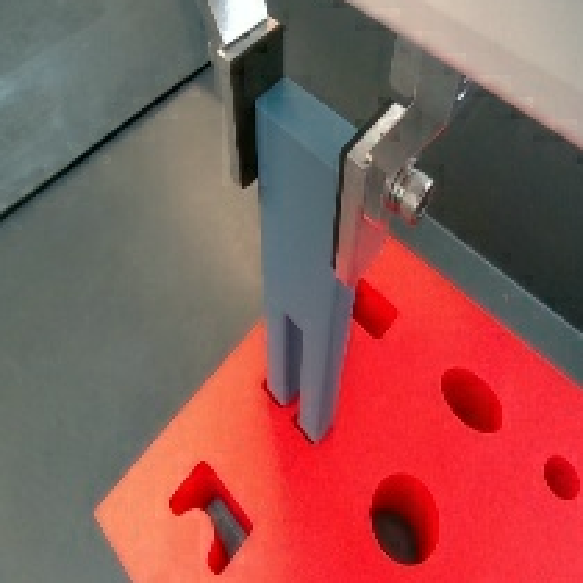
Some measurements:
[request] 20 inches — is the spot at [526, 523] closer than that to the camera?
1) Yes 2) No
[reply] 1
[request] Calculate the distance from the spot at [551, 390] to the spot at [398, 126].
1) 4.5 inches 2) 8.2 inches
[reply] 2
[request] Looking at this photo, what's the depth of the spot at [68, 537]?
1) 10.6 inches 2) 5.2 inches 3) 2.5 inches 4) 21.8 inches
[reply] 1
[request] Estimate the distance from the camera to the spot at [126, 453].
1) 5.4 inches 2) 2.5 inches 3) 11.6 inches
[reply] 3
